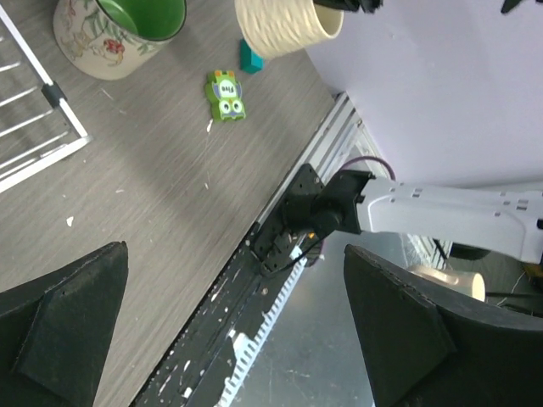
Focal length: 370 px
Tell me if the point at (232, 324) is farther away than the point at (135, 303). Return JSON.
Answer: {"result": true}
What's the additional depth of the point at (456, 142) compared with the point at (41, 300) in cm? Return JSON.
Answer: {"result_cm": 66.0}
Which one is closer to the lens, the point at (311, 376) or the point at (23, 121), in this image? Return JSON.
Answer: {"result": "point at (23, 121)"}
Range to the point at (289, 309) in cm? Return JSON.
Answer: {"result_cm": 59.9}
